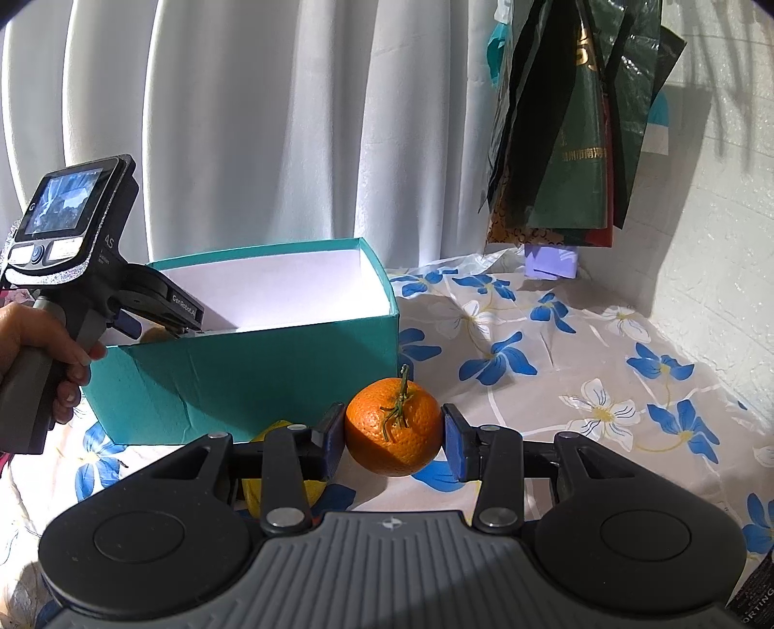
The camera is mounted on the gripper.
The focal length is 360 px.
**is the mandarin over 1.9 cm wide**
Yes

